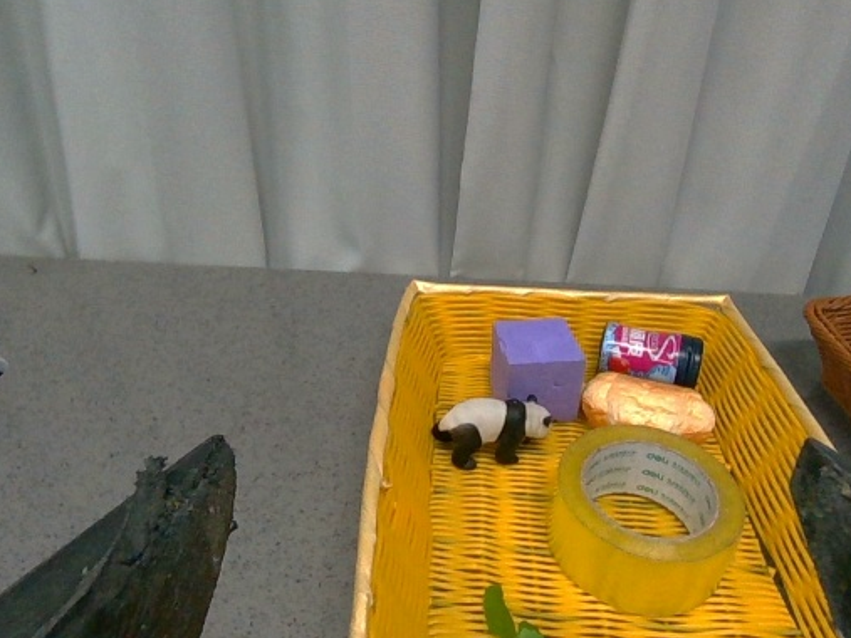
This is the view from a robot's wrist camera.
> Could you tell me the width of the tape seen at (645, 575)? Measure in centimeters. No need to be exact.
10
